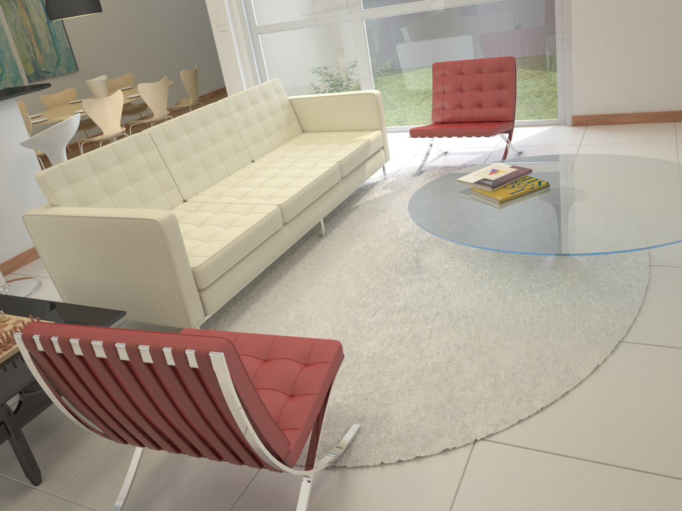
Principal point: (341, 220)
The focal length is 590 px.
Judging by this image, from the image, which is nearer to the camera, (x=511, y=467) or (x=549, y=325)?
(x=511, y=467)

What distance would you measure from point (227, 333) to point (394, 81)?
4.38m

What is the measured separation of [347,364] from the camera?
8.56 ft

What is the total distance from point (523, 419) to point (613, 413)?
1.03 ft

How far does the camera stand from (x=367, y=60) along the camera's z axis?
6.12 metres

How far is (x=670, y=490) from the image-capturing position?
1776mm

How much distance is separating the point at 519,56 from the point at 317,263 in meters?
3.14

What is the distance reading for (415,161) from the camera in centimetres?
524

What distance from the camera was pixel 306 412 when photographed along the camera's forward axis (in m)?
1.85

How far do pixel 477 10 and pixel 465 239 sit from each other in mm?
3527

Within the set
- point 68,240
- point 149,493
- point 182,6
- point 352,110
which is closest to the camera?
point 149,493

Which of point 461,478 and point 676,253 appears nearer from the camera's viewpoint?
point 461,478

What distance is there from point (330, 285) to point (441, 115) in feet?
7.50

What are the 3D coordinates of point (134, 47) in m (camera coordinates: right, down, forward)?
(-3.26, -2.74, 9.32)

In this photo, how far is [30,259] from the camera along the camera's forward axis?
4478mm

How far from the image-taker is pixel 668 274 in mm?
2875

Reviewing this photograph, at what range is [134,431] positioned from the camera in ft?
6.01

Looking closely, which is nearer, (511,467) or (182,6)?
(511,467)

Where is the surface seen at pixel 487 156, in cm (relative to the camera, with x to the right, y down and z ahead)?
(125, -55, 505)

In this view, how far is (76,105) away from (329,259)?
4.98 metres

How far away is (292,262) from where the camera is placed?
3691 mm

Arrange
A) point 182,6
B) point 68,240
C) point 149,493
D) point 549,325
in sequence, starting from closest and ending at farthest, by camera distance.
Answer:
point 149,493 → point 549,325 → point 68,240 → point 182,6

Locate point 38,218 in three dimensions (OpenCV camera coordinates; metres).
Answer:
(-1.53, -0.01, 2.99)
